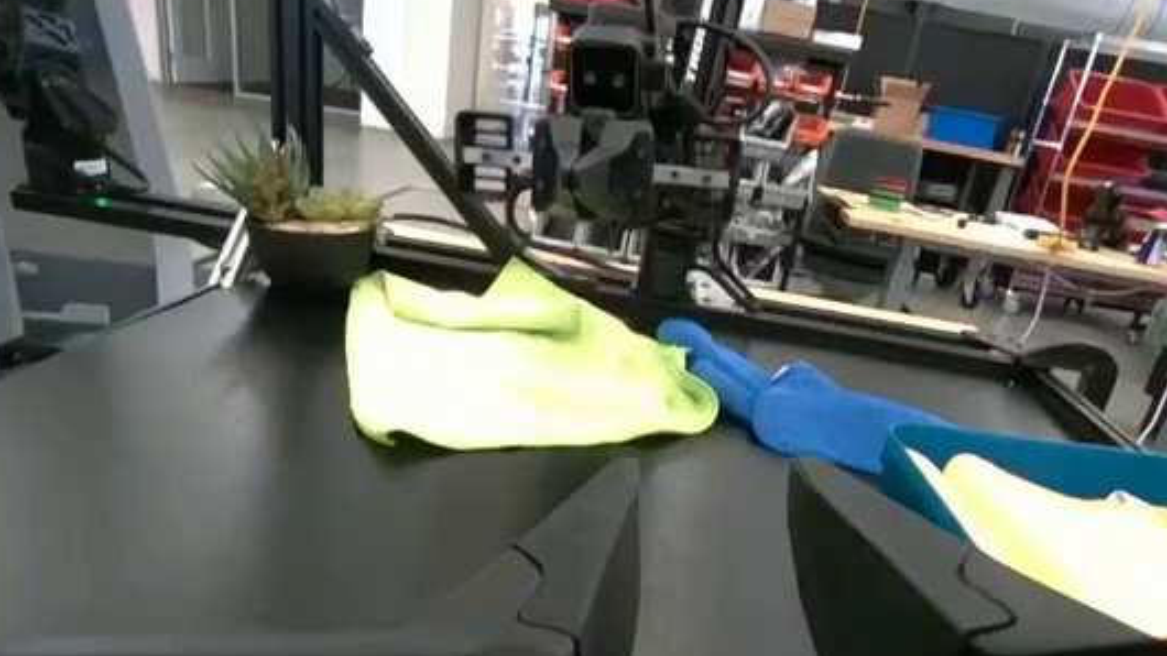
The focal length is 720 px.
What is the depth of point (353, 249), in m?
0.59
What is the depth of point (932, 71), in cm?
382.7
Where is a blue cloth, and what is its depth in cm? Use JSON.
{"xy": [813, 419], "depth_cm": 47.3}
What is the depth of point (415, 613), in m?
0.29
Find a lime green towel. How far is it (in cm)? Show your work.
Location: (511, 368)
Edges: (349, 358), (681, 349)
Size in the image = √((681 − 349)² + (358 − 349)²) = 332 px
True size ≈ 23.2 cm
Distance from the camera = focal length × true size ÷ size in the image = 720 × 23.2 ÷ 332 = 50.3 cm
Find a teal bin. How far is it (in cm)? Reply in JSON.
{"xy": [1084, 469], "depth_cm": 37.5}
